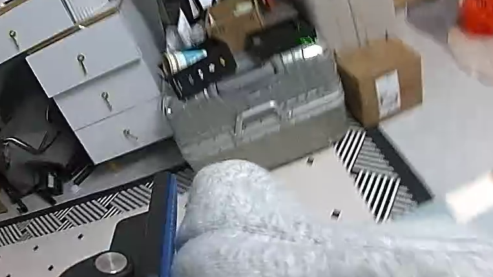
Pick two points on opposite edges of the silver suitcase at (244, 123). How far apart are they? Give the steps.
Actual size: about 49.6 cm
Edge pixels: (179, 148), (342, 88)
Size in the image = sqrt((342 - 179)^2 + (148 - 88)^2) = 174 px
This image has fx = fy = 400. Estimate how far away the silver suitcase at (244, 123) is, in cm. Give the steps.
Distance = focal length * actual size / size in the image = 400 * 49.6 / 174 = 114.0 cm
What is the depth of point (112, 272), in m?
0.078
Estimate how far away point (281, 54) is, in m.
1.027
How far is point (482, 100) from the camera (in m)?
0.925
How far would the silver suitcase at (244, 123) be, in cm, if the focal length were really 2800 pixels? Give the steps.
Distance = focal length * actual size / size in the image = 2800 * 49.6 / 174 = 798.2 cm
